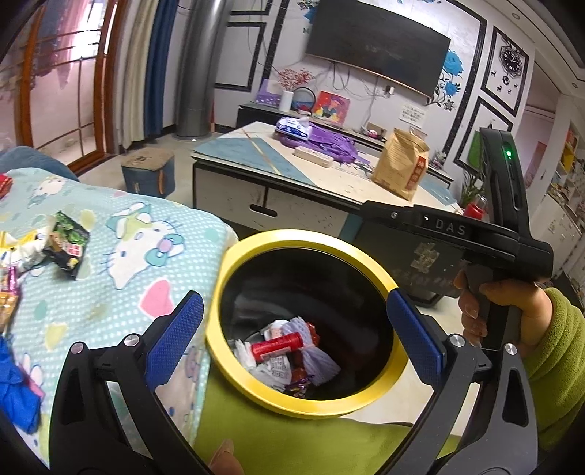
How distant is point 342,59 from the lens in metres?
1.530

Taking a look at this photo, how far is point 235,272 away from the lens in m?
0.292

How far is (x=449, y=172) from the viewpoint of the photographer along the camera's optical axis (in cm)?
187.9

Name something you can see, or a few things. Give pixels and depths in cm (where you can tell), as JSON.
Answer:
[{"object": "yellow-rimmed bin", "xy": [255, 389], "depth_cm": 16.5}, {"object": "bedspread", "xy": [121, 292], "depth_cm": 14.2}, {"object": "dark snack packet", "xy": [66, 246]}]

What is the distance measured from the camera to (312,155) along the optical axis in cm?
85.7

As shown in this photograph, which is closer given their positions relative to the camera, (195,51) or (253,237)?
(253,237)

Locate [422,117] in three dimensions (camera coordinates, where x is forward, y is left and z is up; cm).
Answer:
(167.5, -124.3, 110.4)

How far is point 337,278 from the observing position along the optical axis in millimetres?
373

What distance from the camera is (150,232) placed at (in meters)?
0.201

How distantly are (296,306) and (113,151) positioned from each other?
2.118 m

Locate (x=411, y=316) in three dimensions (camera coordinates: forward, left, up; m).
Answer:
(0.081, -0.050, -0.036)

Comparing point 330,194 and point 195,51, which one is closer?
point 330,194

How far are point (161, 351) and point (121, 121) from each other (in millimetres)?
2148

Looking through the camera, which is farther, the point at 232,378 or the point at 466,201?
the point at 466,201

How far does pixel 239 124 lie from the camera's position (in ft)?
5.807

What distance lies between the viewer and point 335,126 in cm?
166.4

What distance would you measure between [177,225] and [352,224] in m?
0.625

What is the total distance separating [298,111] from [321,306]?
6.256 feet
